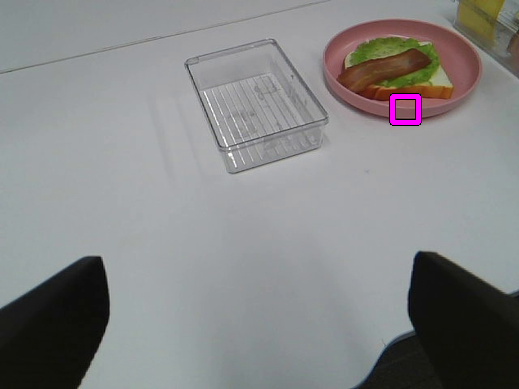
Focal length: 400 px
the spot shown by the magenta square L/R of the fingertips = right
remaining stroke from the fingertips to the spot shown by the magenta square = 39 cm
